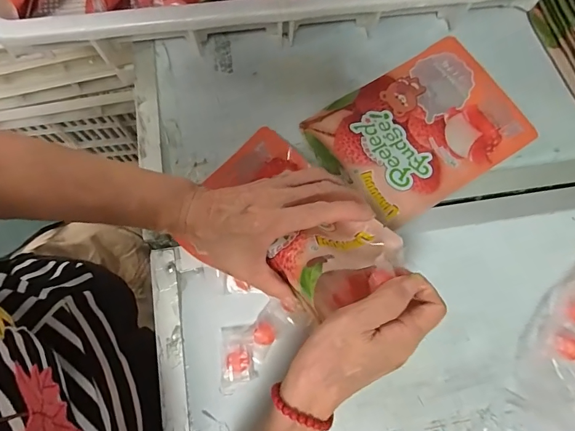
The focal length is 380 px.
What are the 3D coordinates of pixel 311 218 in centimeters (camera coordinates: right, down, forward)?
(1.8, 0.2, 28.4)

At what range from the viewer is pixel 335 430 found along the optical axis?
357 mm

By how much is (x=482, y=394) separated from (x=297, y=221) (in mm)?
258

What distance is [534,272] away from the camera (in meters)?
0.394

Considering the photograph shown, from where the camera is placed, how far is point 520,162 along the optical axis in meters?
0.426

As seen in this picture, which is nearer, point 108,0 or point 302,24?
point 108,0

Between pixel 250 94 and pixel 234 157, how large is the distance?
0.082 meters

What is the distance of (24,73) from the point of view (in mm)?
586

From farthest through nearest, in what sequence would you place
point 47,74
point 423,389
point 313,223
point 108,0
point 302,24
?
point 47,74
point 302,24
point 108,0
point 423,389
point 313,223

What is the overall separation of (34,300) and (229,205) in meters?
0.180

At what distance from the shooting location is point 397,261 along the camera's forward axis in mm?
284

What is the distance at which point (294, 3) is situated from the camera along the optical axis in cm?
38.8

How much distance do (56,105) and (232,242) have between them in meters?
0.527

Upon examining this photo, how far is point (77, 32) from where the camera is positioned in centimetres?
38.3

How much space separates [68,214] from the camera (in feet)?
1.006

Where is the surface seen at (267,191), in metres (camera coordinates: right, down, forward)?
(-0.016, -0.019, 0.307)

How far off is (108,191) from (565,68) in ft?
1.692

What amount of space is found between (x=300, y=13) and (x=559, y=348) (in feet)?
1.369

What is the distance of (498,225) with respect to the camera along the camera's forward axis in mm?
404

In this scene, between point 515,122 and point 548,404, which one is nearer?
point 548,404

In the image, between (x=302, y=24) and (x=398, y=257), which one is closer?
(x=398, y=257)

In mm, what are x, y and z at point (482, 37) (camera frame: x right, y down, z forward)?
(254, -230, 497)

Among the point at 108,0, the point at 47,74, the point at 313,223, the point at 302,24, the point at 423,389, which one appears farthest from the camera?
the point at 47,74
